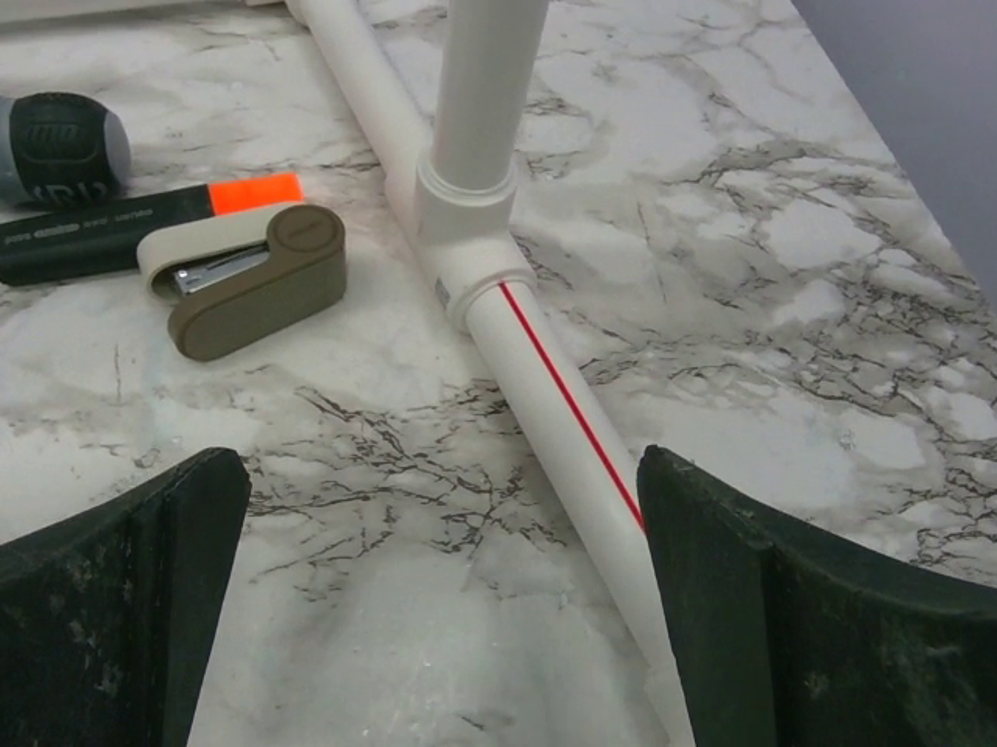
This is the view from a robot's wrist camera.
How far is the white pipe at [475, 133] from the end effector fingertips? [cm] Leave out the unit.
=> 10.4
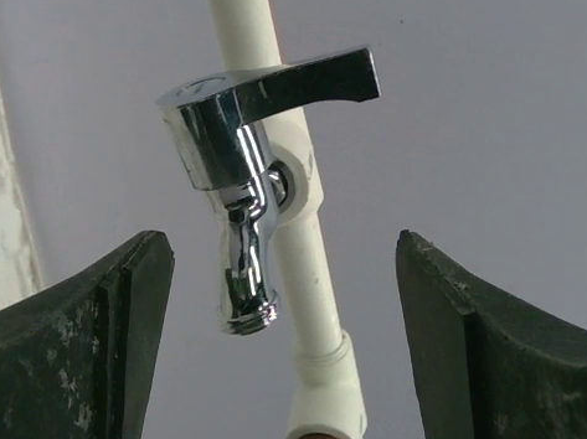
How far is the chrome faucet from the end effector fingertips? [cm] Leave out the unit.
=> 4.0
